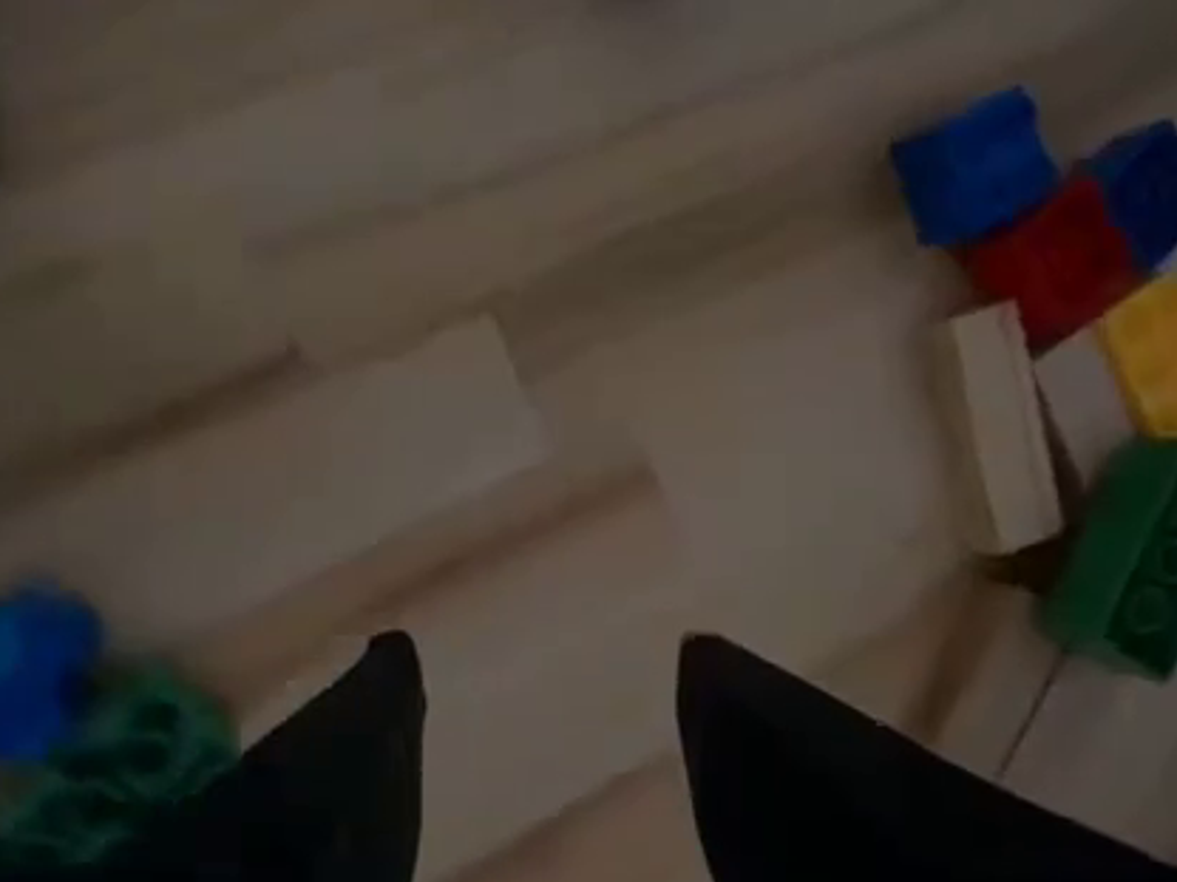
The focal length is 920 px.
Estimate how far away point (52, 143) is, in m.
0.22
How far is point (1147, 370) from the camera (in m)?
0.28
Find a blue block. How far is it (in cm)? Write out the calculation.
Position in the image: (974, 168)
Edges: (951, 119), (1004, 226)
Size in pixels = √((1004 − 951)² + (226 − 119)²) = 119 px
True size ≈ 3.3 cm
Distance from the camera = focal length × true size / size in pixels = 920 × 3.3 / 119 = 25.5 cm
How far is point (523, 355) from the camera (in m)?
0.25
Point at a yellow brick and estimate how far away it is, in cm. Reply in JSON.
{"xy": [1152, 330], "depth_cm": 27.5}
